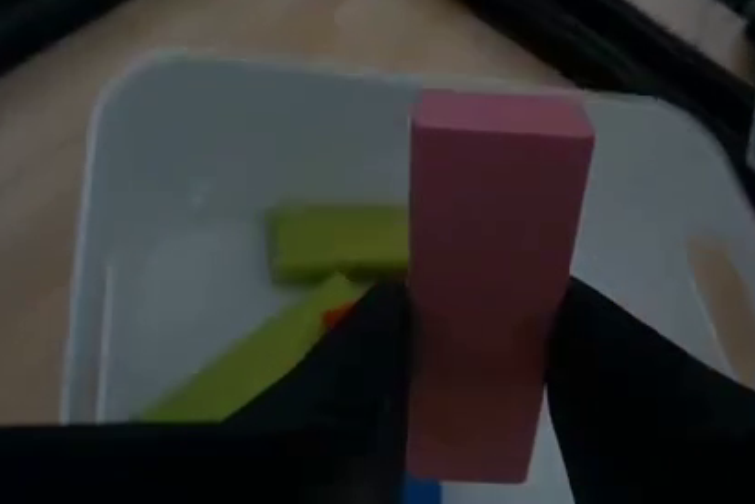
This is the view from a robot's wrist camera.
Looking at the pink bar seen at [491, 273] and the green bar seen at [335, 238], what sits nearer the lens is the pink bar.
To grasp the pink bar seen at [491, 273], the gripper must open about 1 inch.
